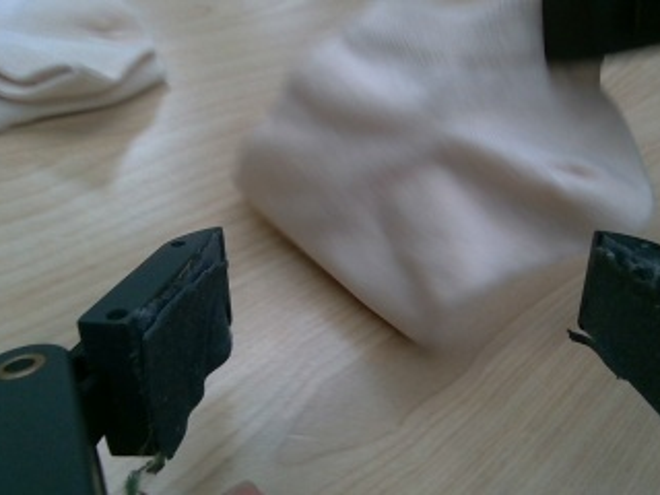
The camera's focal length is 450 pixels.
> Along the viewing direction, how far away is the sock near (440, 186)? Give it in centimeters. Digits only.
11.8
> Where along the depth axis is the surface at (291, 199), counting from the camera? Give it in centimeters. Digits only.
14.0
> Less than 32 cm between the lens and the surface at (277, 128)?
yes
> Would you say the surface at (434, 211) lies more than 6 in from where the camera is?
no
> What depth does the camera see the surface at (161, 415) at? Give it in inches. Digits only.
2.9
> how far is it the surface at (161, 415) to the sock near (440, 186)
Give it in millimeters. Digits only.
84
